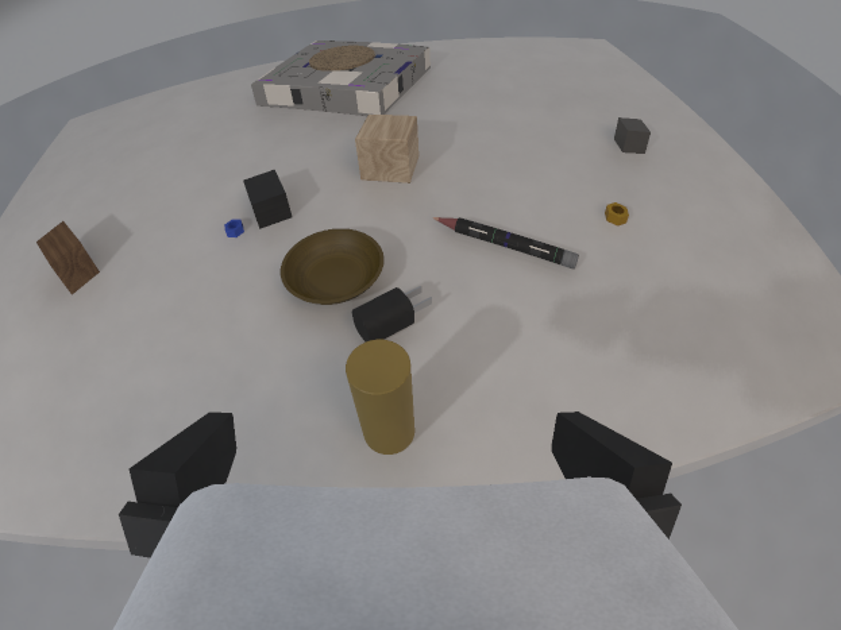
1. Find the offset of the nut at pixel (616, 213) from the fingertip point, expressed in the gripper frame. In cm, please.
right: 20.9 centimetres / up: 6.3 centimetres / forward: 26.0 centimetres
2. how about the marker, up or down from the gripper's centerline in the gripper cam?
up
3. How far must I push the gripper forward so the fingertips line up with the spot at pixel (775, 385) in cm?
approximately 11.9 centimetres
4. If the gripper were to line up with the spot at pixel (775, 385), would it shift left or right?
right
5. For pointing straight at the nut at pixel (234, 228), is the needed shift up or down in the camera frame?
up
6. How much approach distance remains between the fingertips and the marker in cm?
approximately 24.3 centimetres
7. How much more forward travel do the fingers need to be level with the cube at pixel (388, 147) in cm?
approximately 31.4 centimetres
